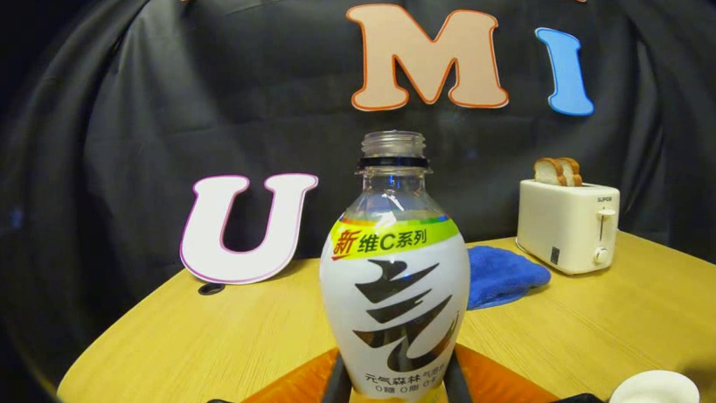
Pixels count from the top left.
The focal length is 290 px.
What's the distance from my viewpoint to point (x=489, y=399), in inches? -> 2.6 inches.
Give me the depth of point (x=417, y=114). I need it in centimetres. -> 57.6 centimetres.
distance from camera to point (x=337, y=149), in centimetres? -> 59.2 centimetres.
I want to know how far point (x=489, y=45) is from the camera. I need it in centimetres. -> 53.8 centimetres.
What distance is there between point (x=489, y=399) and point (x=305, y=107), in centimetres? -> 61.3 centimetres.
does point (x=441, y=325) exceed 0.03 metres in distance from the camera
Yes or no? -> Yes.
